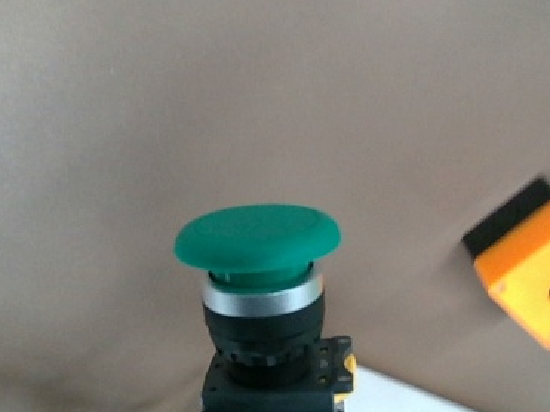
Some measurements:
### Estimate the distance from the camera to the button at 261,306. Answer in centimeters. Tell me briefly.
I'd say 12.8 centimeters.

### Between the spot at pixel 184,49 and the spot at pixel 122,394, which is at greater depth? Tell me briefly.
The spot at pixel 122,394 lies farther out.

### So how far away from us is the spot at pixel 280,61 in this picture (centimeters)? Tell me briefly.
The depth is 35.1 centimeters.

